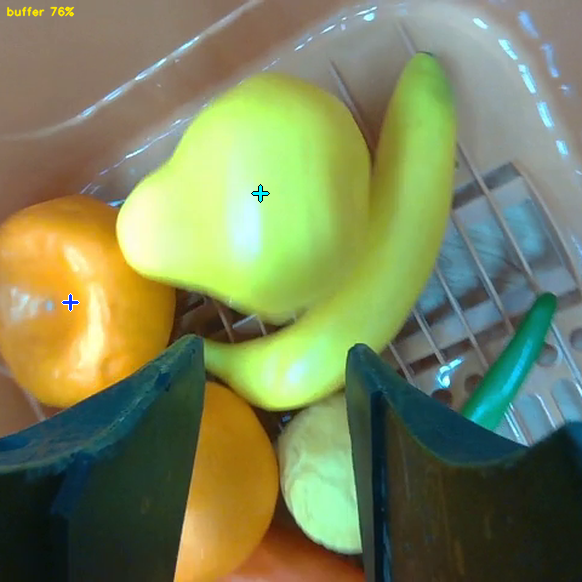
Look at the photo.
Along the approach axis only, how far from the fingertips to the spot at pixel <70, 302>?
3.6 cm forward.
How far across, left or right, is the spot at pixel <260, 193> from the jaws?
From here, 0.4 cm left.
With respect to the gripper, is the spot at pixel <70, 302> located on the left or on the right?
Left, no doubt.
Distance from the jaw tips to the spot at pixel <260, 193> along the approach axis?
3.0 cm forward.
